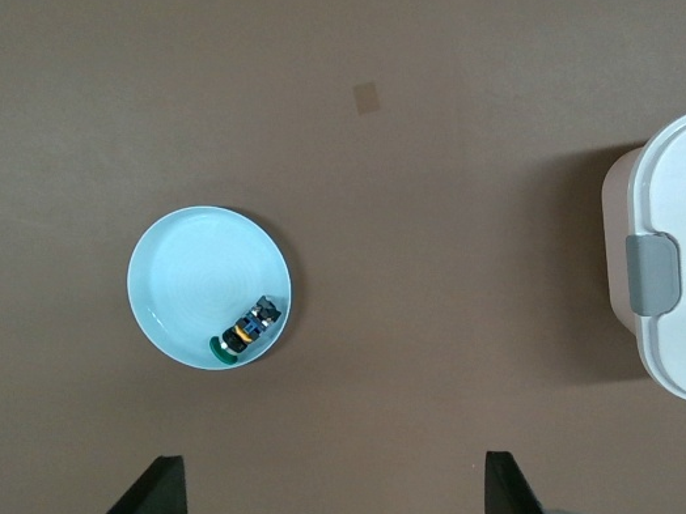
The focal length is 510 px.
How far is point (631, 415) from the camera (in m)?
0.570
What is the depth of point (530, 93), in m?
0.517
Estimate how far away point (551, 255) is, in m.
0.545
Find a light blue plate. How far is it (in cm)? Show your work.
Location: (202, 266)
Edge pixels: (149, 228), (269, 347)
Size in the image = √((269 − 149)² + (347 − 228)²) = 169 px
Physical size ≈ 18.6 cm
Distance = focal length × physical size / size in the image = 510 × 18.6 / 169 = 56.1 cm
